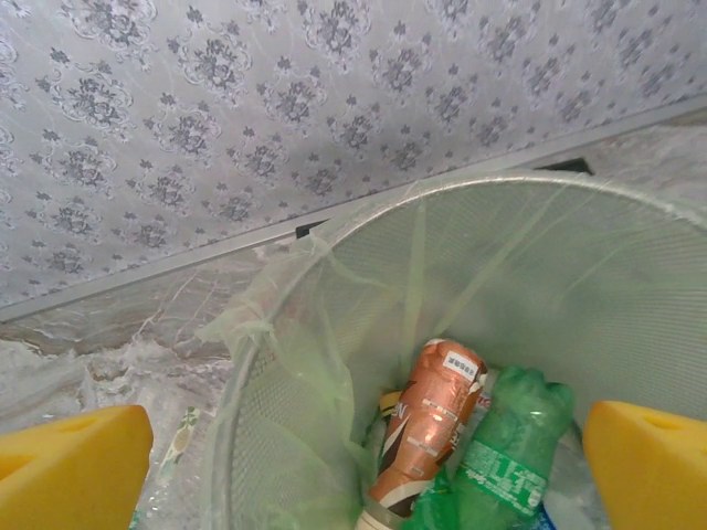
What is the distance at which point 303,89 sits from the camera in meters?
0.44

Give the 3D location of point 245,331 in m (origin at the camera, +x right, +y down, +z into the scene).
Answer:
(-0.050, 0.029, 0.191)

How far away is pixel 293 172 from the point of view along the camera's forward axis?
53.5 centimetres

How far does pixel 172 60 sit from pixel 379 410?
0.37 m

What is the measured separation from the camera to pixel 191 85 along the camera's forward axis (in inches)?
15.93

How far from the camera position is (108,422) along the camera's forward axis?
0.08 m

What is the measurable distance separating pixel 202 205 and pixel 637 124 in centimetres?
59.7

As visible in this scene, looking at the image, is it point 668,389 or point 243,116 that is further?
point 243,116

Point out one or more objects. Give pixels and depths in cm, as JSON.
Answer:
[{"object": "bin", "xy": [442, 197], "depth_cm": 22.6}, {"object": "green bottle", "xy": [510, 455], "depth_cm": 31.1}, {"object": "brown-labelled bottle", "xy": [431, 411], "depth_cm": 33.5}]

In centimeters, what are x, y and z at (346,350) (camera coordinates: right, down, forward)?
(-0.8, 5.4, 27.5)

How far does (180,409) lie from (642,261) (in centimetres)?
45.8

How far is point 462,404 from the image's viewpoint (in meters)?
0.34

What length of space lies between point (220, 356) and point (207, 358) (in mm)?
16

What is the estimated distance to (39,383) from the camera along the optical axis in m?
0.52

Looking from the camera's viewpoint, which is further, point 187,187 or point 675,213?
point 187,187

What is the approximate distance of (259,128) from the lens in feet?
1.53

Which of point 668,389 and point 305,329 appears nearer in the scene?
point 305,329

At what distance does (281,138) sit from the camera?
19.10 inches
